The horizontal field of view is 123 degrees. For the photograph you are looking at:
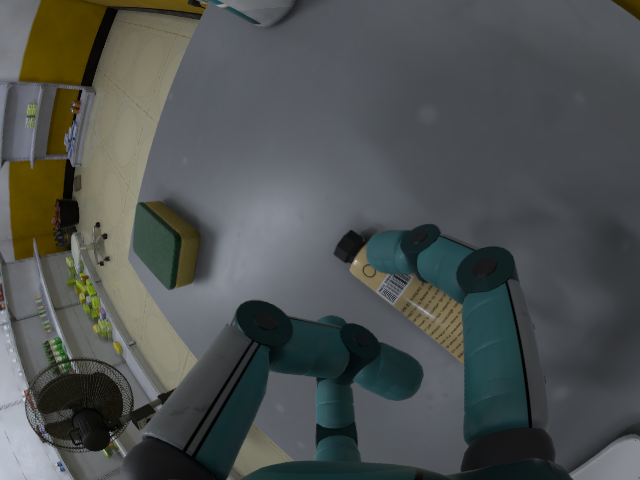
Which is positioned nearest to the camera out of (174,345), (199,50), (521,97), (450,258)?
(450,258)

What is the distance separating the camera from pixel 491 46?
0.132 metres

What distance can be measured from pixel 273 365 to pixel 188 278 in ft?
0.789

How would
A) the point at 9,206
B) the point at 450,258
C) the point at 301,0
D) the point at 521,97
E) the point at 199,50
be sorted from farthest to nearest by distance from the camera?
the point at 9,206, the point at 199,50, the point at 301,0, the point at 521,97, the point at 450,258

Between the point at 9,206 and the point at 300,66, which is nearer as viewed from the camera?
the point at 300,66

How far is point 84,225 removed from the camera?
9.244 ft

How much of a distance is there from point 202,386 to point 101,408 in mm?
1644

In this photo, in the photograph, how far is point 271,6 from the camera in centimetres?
17.9

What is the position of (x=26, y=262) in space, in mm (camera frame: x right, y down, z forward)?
(-3598, 276, 2378)

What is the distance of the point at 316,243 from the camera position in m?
0.215

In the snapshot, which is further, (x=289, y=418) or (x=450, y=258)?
(x=289, y=418)

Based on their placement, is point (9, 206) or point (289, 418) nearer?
point (289, 418)

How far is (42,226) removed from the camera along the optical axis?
287.6 cm

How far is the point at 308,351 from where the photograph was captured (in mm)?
86

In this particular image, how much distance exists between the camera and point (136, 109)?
182.5cm

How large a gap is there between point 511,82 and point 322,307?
200mm

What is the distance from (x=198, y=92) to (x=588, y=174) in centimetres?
33.3

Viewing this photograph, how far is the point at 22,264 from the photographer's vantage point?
2.317 meters

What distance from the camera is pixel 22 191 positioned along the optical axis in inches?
93.77

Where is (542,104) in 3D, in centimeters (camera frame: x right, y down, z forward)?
(12.7, -7.8, 12.5)

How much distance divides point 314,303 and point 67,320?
347.2 centimetres

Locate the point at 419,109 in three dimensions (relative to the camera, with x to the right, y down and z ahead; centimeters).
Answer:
(6.1, -8.0, 16.4)

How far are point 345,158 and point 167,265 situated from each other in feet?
0.661
